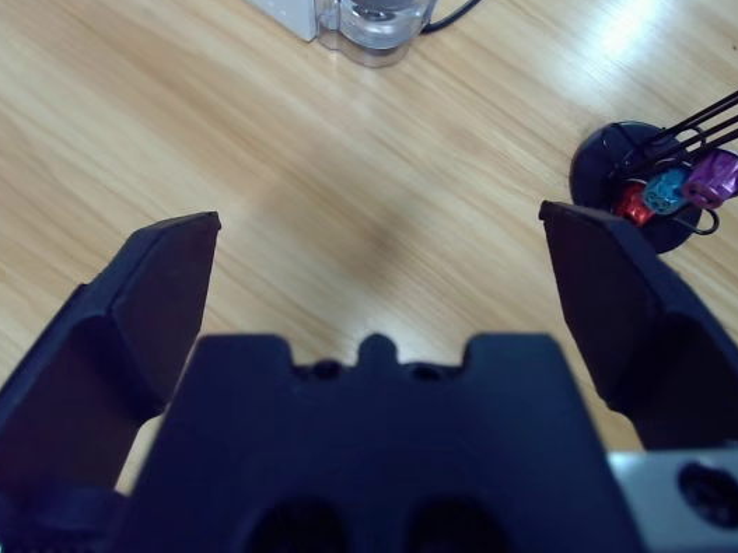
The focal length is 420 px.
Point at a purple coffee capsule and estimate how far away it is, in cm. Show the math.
Position in the image: (723, 171)
Edges: (701, 157), (729, 196)
Size in pixels = √((729 - 701)² + (196 - 157)²) = 48 px
True size ≈ 2.7 cm
Distance = focal length · true size / size in pixels = 420 · 2.7 / 48 = 23.6 cm
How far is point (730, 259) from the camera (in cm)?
33.9
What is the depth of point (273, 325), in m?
0.295
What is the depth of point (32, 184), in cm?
29.5
